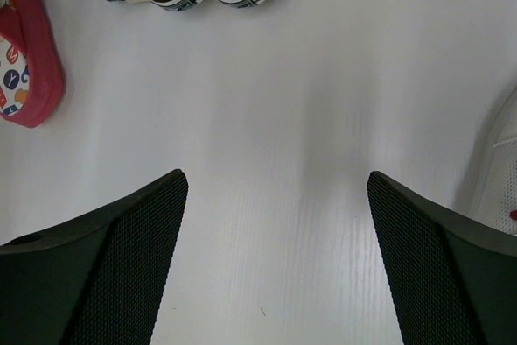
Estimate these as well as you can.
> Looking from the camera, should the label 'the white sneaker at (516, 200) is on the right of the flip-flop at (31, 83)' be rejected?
no
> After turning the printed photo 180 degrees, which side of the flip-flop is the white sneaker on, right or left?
left
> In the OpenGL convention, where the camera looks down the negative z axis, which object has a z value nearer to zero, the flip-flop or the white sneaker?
the white sneaker
